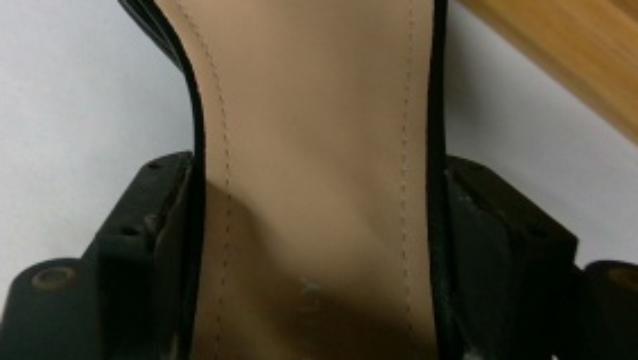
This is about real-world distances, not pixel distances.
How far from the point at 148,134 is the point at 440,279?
0.087 metres

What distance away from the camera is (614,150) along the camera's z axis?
5.69 inches

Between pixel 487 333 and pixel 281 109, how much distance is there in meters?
0.048

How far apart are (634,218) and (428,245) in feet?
0.296

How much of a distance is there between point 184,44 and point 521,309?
0.220ft

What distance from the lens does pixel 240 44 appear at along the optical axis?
8.4 centimetres

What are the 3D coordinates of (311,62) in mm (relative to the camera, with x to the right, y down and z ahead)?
(-2, -20, 85)

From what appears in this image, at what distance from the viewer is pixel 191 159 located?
0.091m

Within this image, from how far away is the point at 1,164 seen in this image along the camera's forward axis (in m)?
0.129

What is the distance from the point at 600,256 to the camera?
0.477 ft

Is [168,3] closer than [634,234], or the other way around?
[168,3]

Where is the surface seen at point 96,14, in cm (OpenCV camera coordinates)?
(-6.2, -4.6, 13.0)

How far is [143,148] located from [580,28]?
120 millimetres

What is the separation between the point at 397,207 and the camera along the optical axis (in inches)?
3.38

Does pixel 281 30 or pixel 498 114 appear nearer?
pixel 281 30

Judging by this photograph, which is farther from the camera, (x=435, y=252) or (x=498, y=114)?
(x=498, y=114)

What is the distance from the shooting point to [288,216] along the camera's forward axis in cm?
8.4

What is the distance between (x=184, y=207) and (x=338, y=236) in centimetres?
2.7

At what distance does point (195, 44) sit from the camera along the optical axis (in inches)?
3.28

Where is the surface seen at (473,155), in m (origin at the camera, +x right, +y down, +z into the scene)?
(0.042, -0.007, 0.141)

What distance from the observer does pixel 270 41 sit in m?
0.084
